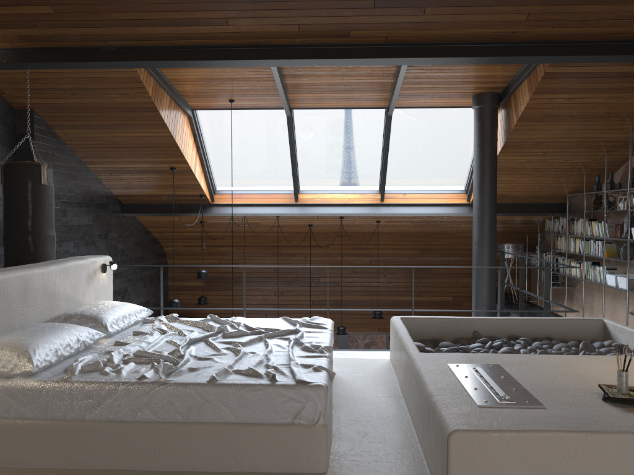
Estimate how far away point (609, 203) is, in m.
7.040
